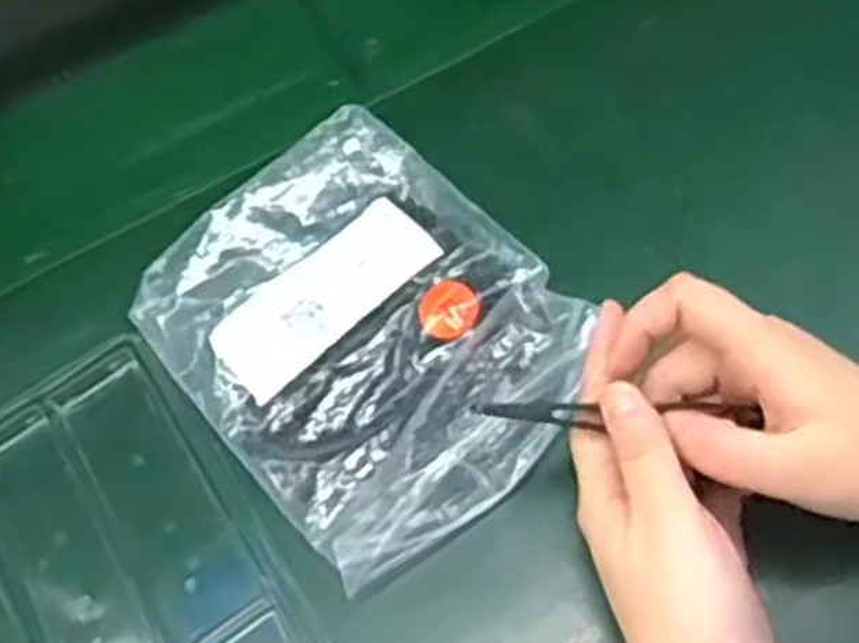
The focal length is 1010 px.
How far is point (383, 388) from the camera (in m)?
0.404
